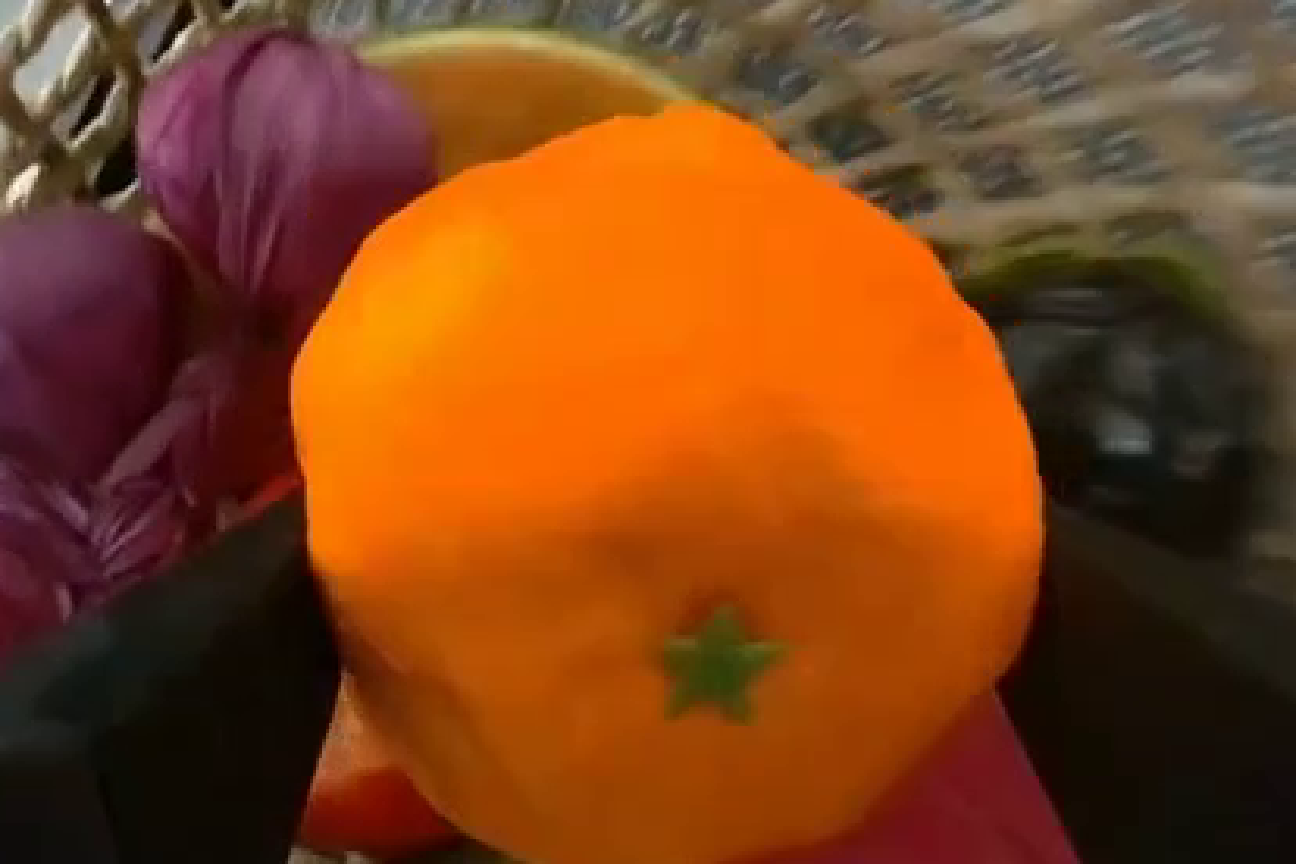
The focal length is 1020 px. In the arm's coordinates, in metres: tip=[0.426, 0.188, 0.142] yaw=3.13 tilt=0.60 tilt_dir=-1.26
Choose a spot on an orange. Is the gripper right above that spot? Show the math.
Orange: at (665, 493)
Where the gripper would land: (666, 524)
Error right in the image ≈ 0.005 m
Error up in the image ≈ 0.001 m
Image right, in the arm's axes = (cos(yaw), sin(yaw)) = (cos(3.13), sin(3.13)) = (-1.000, 0.012)
Image up, in the arm's axes = (-sin(yaw), cos(yaw)) = (-0.012, -1.000)
Move = error right * image right + error up * image up = 0.005 * (-1.000, 0.012) + 0.001 * (-0.012, -1.000) = (-0.005, -0.001) m
Goal = tip + move = (0.426, 0.188) + (-0.005, -0.001) = (0.421, 0.187) m
Distance to move = sqrt((-0.005)^2 + (-0.001)^2) = 0.005 m
Lined up (within 0.02 m)? 0.005 < 0.02, so yes
